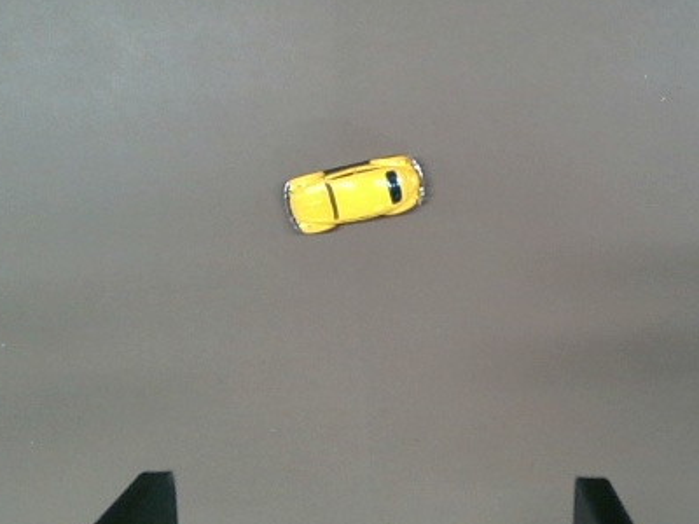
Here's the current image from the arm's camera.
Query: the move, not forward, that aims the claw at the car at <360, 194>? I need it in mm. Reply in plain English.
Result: That's 36 mm to the left and 57 mm up.
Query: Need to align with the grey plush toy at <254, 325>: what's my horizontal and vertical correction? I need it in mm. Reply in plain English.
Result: I can't answer that: there isn't a grey plush toy in the photo.
